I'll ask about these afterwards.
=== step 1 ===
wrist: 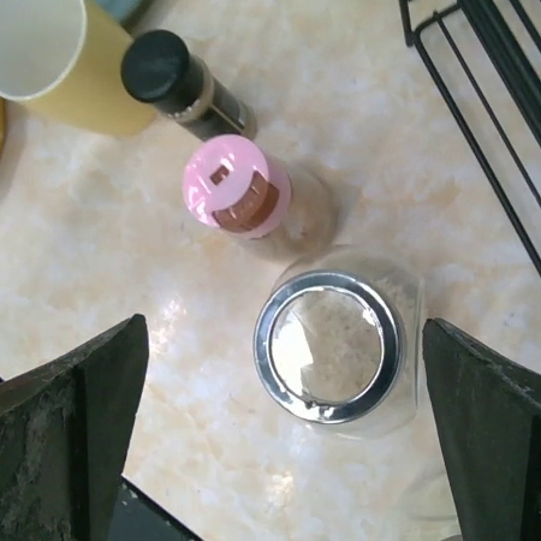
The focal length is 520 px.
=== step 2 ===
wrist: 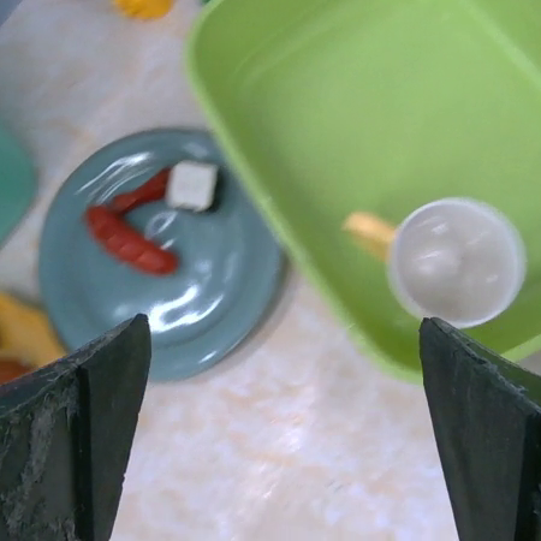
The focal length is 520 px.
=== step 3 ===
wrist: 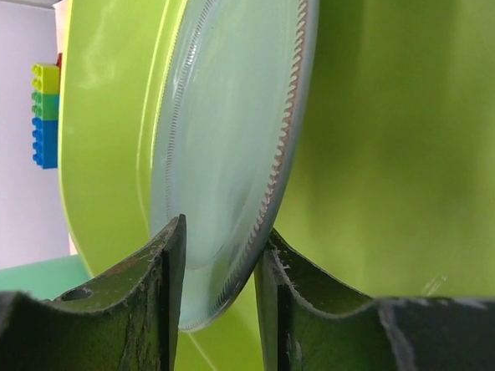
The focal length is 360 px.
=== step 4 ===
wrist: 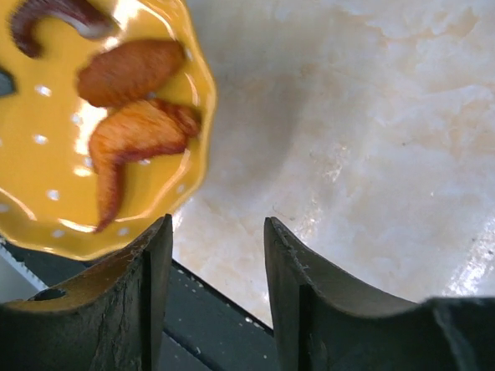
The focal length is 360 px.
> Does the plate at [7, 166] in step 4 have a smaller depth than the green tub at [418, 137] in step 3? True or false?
False
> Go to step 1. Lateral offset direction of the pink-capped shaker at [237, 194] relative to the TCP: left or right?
left
